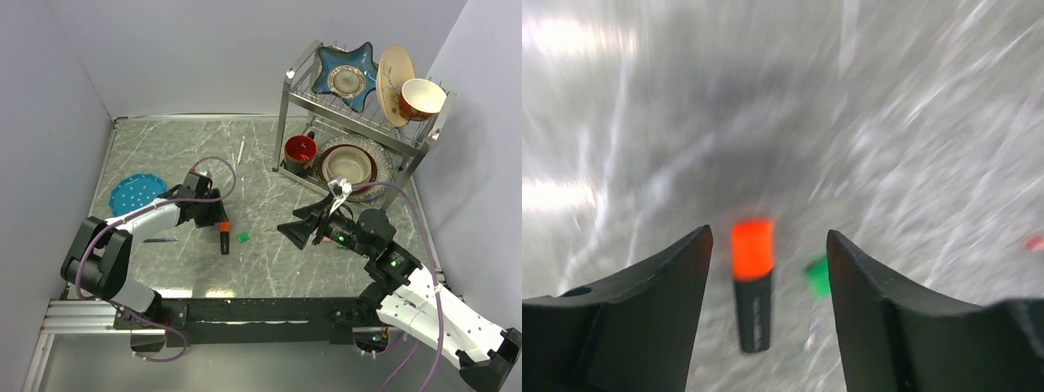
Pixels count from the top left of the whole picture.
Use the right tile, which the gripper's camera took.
width of the marker at (752, 298), in cm? Just the number.
2.6
